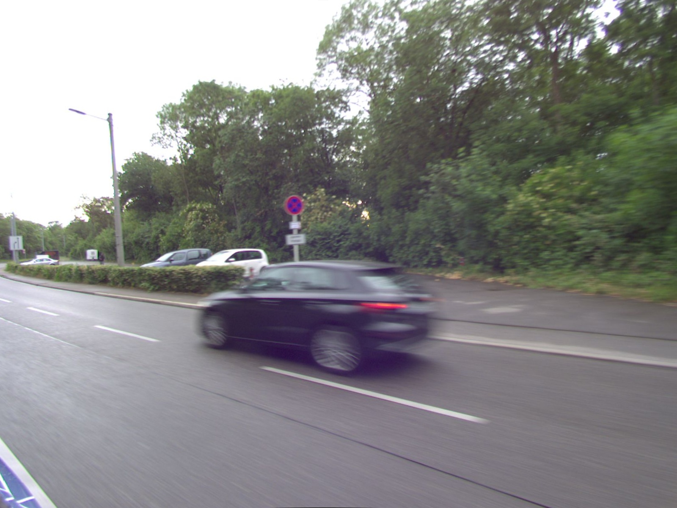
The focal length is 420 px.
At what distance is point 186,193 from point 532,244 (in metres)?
44.8

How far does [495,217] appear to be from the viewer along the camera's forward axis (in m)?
17.3

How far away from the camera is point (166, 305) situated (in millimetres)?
13623

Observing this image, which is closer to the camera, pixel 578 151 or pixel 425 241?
pixel 578 151

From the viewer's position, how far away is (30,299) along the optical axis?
56.5 feet

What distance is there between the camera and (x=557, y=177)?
52.4 feet

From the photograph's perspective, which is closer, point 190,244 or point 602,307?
point 602,307

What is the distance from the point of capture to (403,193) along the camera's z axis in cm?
2363

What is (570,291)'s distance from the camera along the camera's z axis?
12.7 metres

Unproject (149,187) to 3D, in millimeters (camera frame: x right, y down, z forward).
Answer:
(-25974, -8901, 57342)

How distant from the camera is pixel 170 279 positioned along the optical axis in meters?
16.5

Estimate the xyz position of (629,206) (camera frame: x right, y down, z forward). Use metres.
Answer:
(9.17, -1.44, 13.60)

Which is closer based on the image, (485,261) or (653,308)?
(653,308)

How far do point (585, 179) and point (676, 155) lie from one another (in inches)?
218

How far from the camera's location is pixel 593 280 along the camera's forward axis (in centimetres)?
1278

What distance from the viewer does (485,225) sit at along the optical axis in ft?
57.5

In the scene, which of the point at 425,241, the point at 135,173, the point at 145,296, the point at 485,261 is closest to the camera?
the point at 145,296

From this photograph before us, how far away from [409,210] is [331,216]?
23.1 feet

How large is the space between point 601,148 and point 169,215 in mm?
47291

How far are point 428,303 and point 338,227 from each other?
2357cm

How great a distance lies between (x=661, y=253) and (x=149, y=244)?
4868cm

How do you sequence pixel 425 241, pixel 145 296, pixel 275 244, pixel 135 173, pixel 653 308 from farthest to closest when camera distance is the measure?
pixel 135 173 > pixel 275 244 > pixel 425 241 > pixel 145 296 > pixel 653 308

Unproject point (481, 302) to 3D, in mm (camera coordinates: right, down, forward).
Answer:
(1570, 517, 4709)
